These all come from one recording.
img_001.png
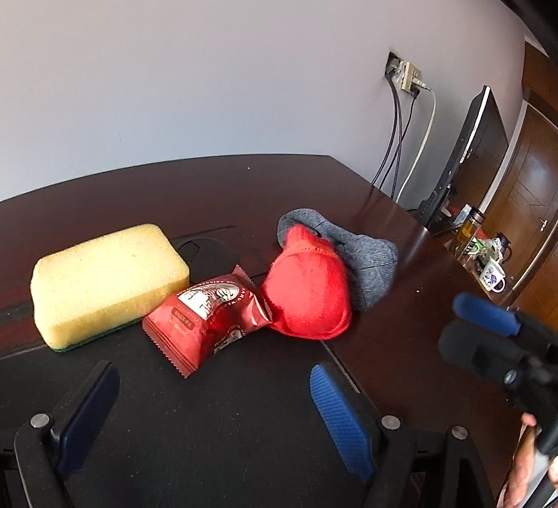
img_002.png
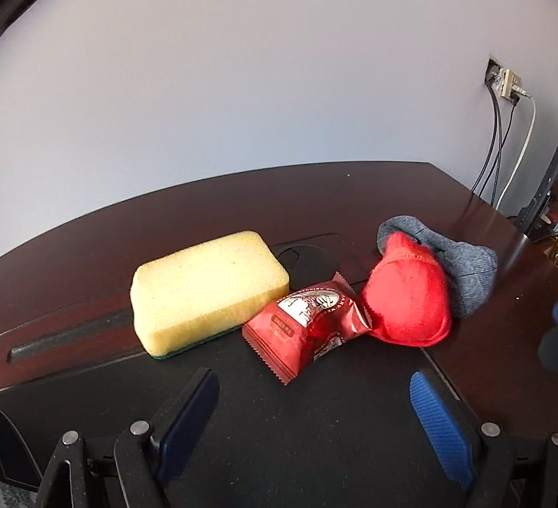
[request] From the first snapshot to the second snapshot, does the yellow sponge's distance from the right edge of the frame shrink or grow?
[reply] shrink
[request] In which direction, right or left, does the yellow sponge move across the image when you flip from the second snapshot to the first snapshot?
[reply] left
